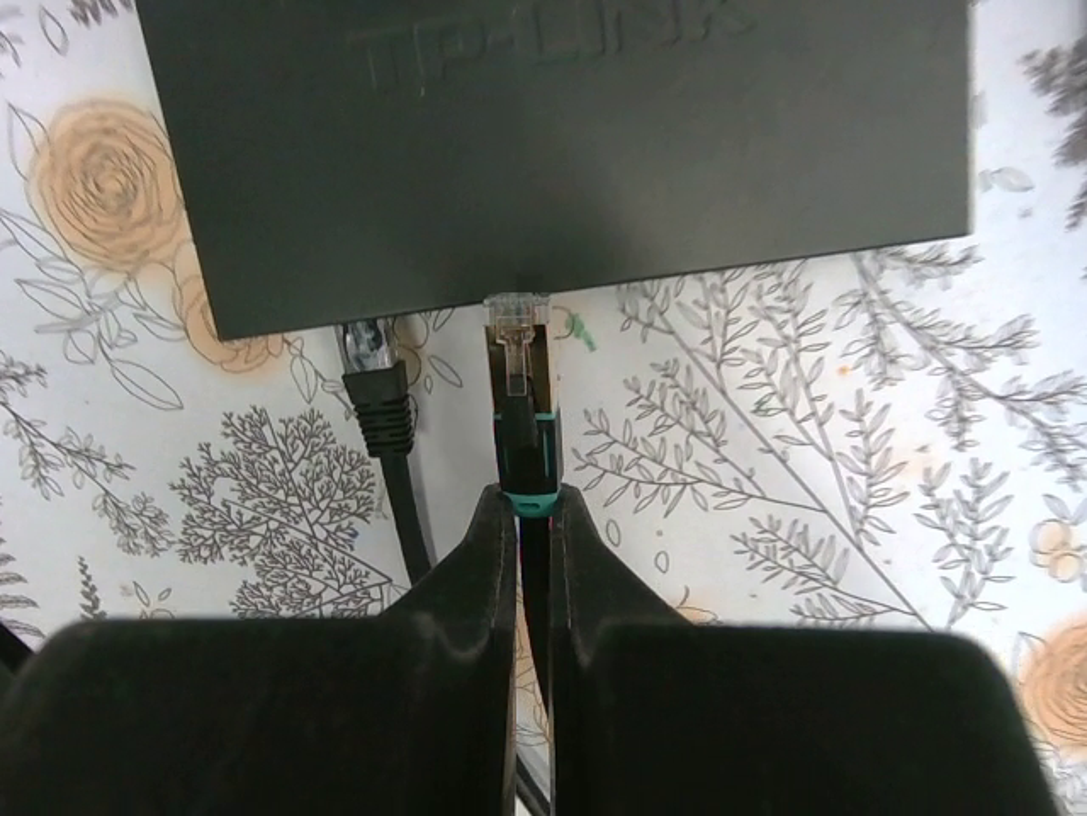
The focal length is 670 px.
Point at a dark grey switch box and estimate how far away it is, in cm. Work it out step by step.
Location: (386, 157)
Edge pixels: (179, 169), (967, 169)
Size in the image = 967 − 179 = 788 px
Physical size ≈ 15.8 cm
Distance from the camera = focal length × physical size / size in the image = 670 × 15.8 / 788 = 13.4 cm
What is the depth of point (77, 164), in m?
0.16
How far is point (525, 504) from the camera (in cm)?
13.2
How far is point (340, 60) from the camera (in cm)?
12.9
